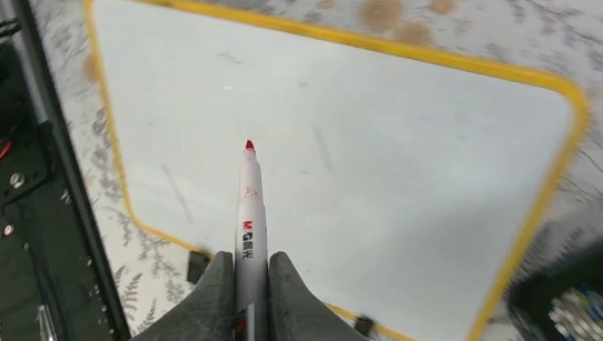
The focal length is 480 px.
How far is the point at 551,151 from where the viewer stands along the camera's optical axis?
232 millimetres

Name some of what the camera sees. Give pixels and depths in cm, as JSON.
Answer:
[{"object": "white marker", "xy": [250, 220], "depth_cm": 14.9}]

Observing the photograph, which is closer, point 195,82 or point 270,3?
point 195,82

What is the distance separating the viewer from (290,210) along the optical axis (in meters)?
0.335

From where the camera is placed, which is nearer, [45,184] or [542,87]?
[542,87]

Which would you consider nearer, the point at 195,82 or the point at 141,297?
the point at 195,82

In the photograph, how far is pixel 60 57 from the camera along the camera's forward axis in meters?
0.537

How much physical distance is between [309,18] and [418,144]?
261 millimetres

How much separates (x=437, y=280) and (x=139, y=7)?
248mm

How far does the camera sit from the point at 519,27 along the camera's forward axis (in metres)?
0.434

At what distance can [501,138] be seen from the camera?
24.0cm

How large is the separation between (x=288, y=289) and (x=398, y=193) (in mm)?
187

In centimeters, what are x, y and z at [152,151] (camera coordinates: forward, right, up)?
(36.4, -11.5, 1.4)

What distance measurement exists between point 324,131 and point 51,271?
335 mm

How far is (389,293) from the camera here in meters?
0.321

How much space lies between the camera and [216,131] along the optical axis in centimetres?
32.6

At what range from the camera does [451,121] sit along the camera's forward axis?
9.80 inches

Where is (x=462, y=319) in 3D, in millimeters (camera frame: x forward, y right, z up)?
(306, 100, -94)
